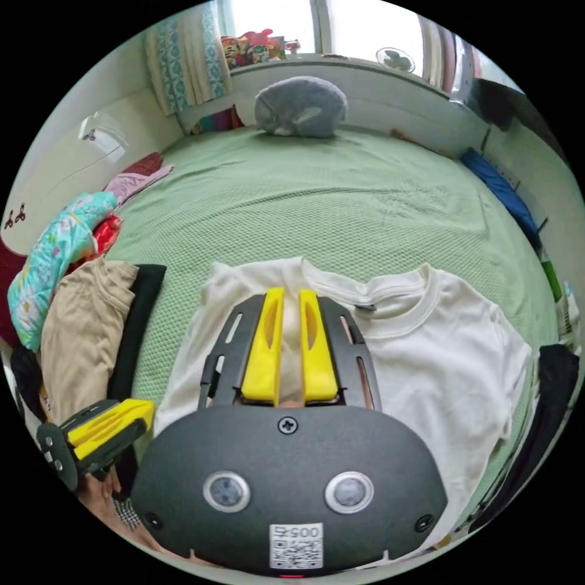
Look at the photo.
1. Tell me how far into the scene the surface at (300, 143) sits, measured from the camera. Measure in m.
0.472 meters
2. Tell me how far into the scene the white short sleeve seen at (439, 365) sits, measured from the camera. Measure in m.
0.126 meters
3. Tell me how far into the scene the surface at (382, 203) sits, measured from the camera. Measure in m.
0.270 meters
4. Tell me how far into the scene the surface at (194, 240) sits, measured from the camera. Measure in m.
0.239 meters
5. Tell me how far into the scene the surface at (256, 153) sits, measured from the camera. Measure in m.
0.431 meters
